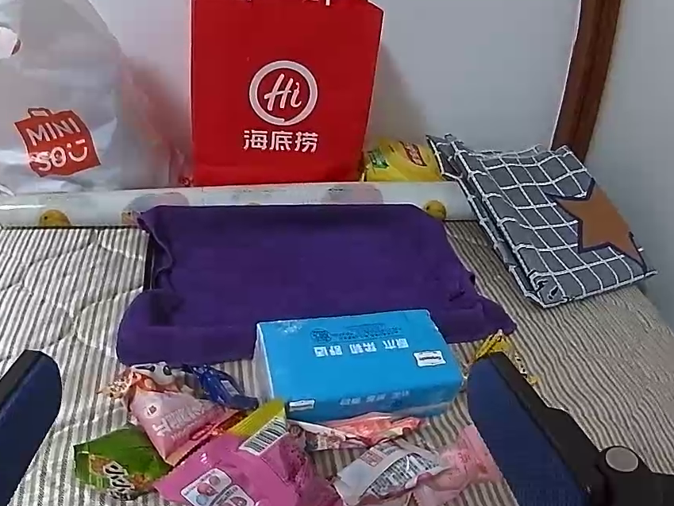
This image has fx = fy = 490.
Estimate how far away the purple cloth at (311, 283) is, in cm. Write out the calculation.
Actual size ≈ 33.7 cm
Opposite edges: (147, 285), (473, 282)
Size in pixels = √((473 − 147)² + (285 − 282)²) = 326 px
Distance from the camera = focal length × actual size ÷ size in pixels = 490 × 33.7 ÷ 326 = 50.7 cm
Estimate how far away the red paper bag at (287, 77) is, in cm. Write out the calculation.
Actual size ≈ 22.4 cm
Opposite edges: (190, 79), (373, 77)
Size in pixels = √((373 − 190)² + (79 − 77)²) = 183 px
Distance from the camera = focal length × actual size ÷ size in pixels = 490 × 22.4 ÷ 183 = 60.0 cm
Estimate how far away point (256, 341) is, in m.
0.397
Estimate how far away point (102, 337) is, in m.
0.436
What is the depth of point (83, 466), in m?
0.276
